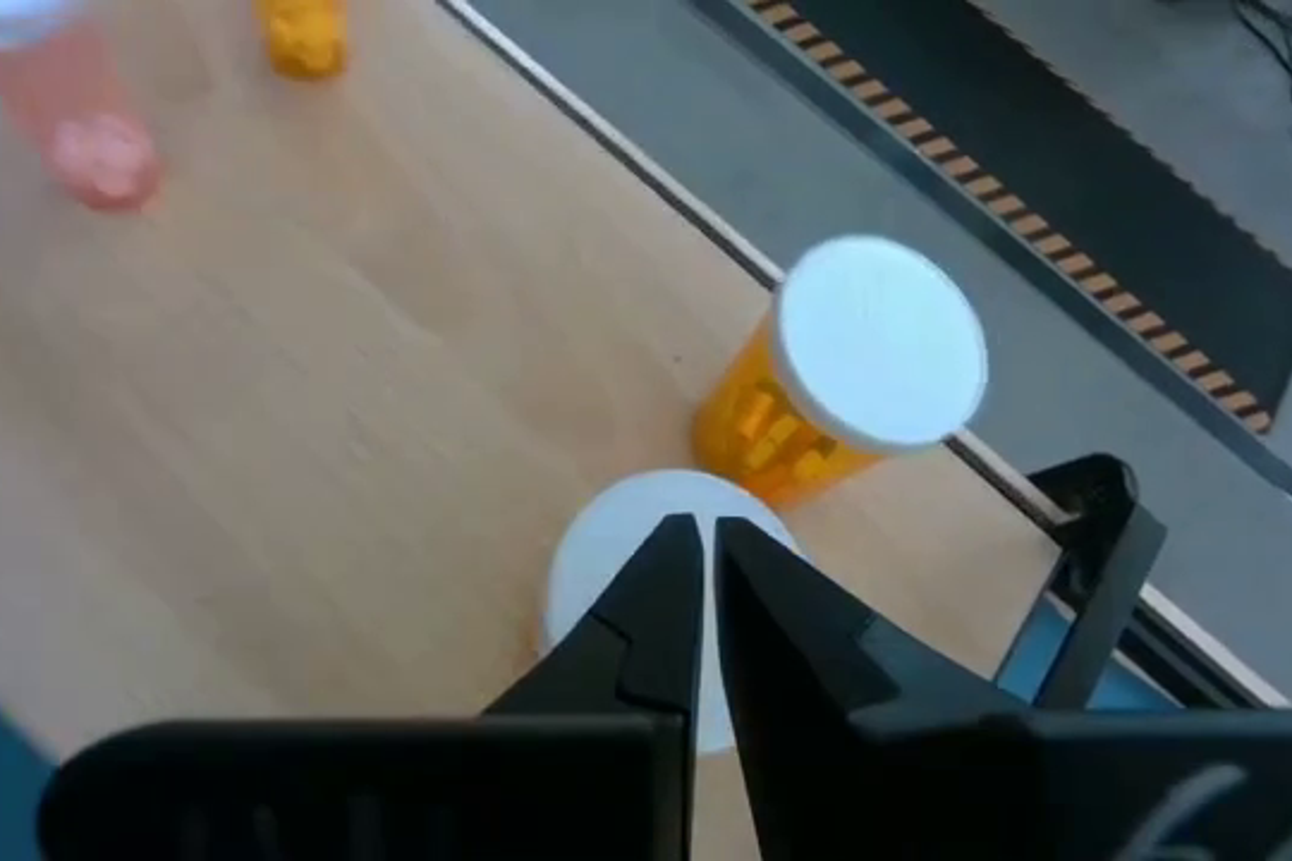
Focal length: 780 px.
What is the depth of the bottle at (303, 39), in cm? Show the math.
Physical span ≈ 2.1 cm
Edges: (264, 39), (345, 39)
Apparent span = 345 − 264 = 81 px
Distance = focal length × physical span / apparent span = 780 × 2.1 / 81 = 20.2 cm
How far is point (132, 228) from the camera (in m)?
0.189
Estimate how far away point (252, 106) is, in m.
0.207
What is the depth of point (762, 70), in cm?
155.7
